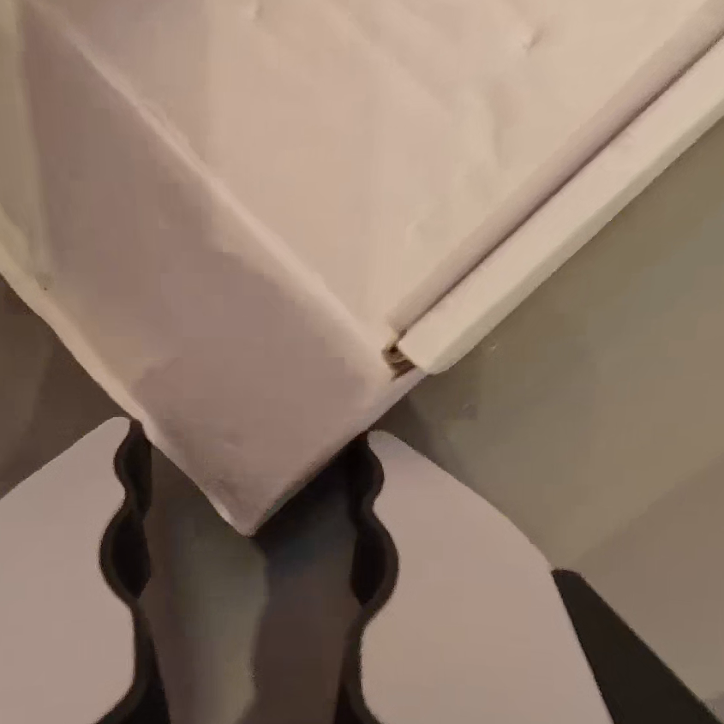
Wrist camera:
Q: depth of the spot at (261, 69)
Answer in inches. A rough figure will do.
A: about 4 in
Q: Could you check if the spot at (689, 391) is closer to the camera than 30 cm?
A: yes
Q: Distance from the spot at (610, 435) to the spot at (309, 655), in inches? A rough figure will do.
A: about 3 in
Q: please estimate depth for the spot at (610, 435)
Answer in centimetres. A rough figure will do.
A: about 14 cm
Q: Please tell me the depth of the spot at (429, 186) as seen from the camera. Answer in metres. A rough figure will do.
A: about 0.10 m
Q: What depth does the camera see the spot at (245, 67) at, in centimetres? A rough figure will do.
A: about 10 cm
